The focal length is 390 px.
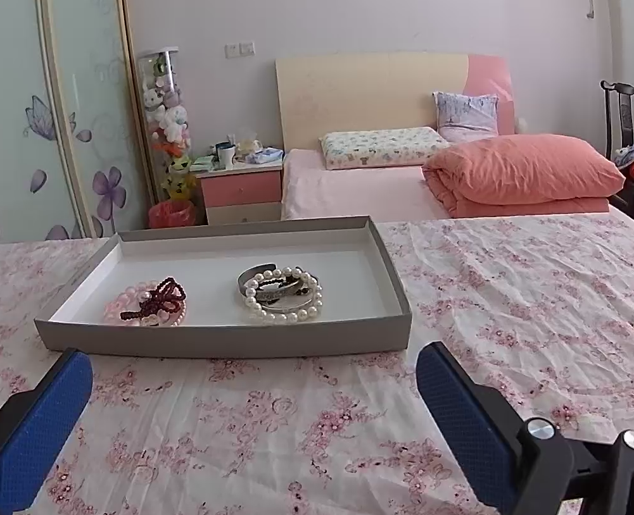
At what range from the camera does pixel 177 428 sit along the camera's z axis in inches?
9.19

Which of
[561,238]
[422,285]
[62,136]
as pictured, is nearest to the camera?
[422,285]

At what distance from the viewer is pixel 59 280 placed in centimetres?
42.1

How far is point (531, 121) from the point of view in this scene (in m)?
2.29

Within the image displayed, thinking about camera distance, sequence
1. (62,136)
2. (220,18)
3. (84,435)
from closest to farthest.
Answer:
(84,435) < (62,136) < (220,18)

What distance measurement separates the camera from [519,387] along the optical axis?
9.85 inches

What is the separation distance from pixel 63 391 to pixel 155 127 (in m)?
2.25

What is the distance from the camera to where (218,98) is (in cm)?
215.1

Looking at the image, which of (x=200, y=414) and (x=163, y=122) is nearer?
(x=200, y=414)

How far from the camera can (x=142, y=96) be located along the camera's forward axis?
2091 millimetres

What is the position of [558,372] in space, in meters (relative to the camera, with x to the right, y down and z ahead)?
(0.192, 0.091, 0.255)

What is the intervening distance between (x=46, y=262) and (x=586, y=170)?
1.52 metres

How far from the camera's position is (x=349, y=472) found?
0.20 metres

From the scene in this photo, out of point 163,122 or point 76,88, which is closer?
point 76,88

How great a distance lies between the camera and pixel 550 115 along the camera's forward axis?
227.7 cm

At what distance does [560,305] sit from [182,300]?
1.222 ft

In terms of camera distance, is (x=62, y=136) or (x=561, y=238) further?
(x=62, y=136)

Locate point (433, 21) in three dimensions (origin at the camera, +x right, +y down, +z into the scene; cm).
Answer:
(77.1, -141.2, 200.5)

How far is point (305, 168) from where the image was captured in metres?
1.92

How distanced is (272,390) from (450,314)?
172mm

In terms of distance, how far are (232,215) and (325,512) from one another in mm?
2016

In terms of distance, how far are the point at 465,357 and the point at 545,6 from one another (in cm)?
285.7

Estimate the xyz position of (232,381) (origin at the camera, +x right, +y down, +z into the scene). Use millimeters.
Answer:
(-61, 93, 276)
